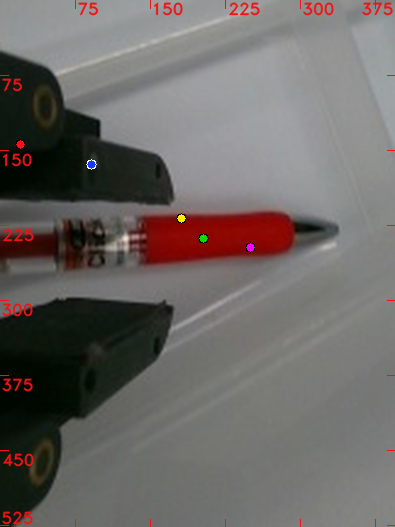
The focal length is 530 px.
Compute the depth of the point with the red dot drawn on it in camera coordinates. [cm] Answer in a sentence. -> From where the picture was taken, the point with the red dot drawn on it is about 6.3 cm away.
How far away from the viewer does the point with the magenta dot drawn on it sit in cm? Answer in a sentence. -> Along the camera's viewing axis, the point with the magenta dot drawn on it is 13.3 cm out.
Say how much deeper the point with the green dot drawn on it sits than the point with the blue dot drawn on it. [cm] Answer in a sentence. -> The extra depth of the point with the green dot drawn on it over the point with the blue dot drawn on it is 5.4 cm.
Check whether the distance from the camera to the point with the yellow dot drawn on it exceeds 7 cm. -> yes
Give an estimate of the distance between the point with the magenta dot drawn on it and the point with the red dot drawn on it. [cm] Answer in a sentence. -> The vector from the point with the magenta dot drawn on it to the point with the red dot drawn on it has a length of 7.9 cm.
